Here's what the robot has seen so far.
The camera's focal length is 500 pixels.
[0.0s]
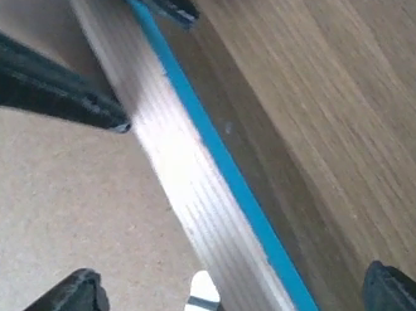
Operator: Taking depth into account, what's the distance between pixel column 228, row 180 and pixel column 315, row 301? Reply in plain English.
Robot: Approximately 0.039 m.
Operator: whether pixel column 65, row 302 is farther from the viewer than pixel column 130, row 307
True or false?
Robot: false
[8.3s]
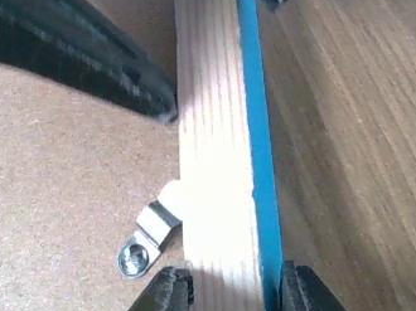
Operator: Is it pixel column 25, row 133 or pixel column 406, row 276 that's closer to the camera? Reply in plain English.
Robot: I'd say pixel column 406, row 276.
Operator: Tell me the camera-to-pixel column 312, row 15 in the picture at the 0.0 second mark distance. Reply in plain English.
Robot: Pixel column 312, row 15 in the picture at the 0.0 second mark sits about 0.137 m away.
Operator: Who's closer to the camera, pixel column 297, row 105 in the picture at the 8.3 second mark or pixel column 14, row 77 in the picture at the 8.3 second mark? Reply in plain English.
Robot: Pixel column 297, row 105 in the picture at the 8.3 second mark.
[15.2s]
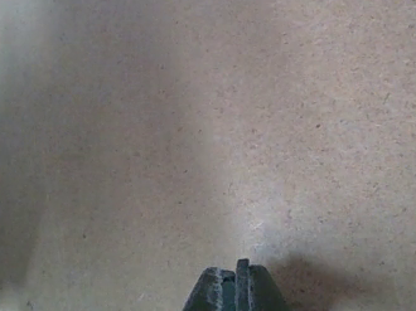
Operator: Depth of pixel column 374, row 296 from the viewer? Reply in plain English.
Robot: I'd say 0.087 m.
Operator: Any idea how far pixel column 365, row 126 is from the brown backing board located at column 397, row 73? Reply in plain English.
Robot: About 0.011 m, straight-line.
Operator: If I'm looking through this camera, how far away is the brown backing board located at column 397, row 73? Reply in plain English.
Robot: Depth: 0.088 m.
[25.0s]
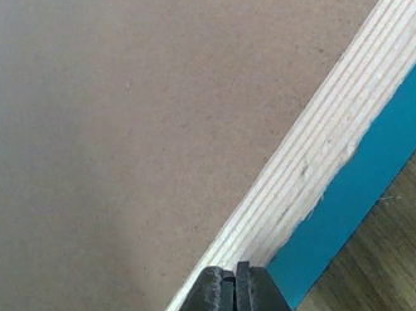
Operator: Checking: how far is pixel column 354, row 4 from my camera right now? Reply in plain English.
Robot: About 0.115 m from the camera.
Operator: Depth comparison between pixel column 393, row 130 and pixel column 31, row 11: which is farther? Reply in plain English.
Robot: Pixel column 31, row 11 lies farther out.
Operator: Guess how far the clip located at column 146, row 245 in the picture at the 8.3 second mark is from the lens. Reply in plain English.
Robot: Looks like 0.111 m.
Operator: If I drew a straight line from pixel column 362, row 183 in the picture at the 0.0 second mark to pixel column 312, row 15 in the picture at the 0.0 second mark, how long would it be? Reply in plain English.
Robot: I'd say 0.049 m.
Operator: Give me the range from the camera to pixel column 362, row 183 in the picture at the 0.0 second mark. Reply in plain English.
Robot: Its depth is about 0.125 m.
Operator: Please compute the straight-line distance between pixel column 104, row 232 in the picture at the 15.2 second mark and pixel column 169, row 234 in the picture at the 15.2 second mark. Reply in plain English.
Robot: Roughly 0.023 m.
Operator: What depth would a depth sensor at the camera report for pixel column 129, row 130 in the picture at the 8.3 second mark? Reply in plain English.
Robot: Close to 0.127 m.
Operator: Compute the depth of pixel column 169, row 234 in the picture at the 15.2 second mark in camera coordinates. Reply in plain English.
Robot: Maybe 0.117 m.
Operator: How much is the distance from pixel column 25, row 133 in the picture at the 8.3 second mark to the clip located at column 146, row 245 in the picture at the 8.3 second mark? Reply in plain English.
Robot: The distance is about 0.052 m.
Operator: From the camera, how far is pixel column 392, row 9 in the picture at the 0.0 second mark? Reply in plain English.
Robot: Close to 0.129 m.
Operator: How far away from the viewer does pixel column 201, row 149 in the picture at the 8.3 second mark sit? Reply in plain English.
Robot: 0.098 m from the camera.
